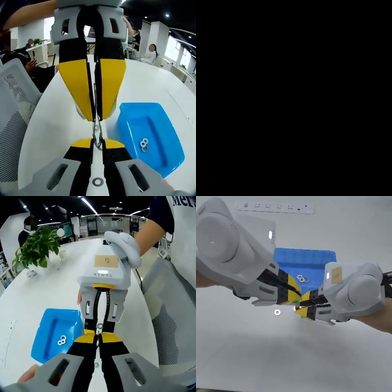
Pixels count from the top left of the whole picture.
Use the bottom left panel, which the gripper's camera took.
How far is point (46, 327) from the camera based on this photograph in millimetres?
224

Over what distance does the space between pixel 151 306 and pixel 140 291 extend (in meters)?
0.082

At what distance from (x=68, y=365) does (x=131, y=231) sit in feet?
20.476

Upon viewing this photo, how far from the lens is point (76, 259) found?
640mm

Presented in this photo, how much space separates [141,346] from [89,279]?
0.227 metres

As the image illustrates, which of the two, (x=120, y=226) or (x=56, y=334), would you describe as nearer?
(x=56, y=334)

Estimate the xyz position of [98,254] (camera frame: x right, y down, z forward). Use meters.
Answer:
(0.001, -0.044, 0.089)

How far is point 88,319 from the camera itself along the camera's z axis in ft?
0.519

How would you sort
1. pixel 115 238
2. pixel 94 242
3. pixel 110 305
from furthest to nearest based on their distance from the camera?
pixel 94 242 → pixel 110 305 → pixel 115 238

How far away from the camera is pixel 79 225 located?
473.6cm

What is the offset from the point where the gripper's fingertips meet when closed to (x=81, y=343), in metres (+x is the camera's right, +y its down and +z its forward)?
(-0.019, -0.008, -0.037)

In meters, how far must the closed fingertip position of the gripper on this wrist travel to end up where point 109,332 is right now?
0.043

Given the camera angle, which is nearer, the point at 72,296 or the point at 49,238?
the point at 72,296

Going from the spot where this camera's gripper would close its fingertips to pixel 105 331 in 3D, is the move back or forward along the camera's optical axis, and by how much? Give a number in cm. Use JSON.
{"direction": "forward", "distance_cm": 3.7}

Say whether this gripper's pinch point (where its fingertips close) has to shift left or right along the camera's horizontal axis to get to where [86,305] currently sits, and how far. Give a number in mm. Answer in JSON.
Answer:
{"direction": "left", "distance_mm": 24}

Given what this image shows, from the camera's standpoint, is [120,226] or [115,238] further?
[120,226]

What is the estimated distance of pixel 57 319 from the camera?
0.269 meters

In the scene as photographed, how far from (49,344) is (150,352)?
11.67 inches

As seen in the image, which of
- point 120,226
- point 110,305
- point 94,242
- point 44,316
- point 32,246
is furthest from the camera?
point 120,226

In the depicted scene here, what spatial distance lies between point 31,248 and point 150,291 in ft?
2.147

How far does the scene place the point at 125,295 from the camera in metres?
0.148

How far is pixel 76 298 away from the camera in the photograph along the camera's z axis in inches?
13.27

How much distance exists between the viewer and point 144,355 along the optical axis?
165 mm

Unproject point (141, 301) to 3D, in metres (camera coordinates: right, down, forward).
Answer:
(0.163, 0.028, 0.298)

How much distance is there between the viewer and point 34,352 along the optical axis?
0.471ft

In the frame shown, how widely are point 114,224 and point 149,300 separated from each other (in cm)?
627.0

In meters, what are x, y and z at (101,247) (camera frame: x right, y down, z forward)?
(0.005, -0.056, 0.092)
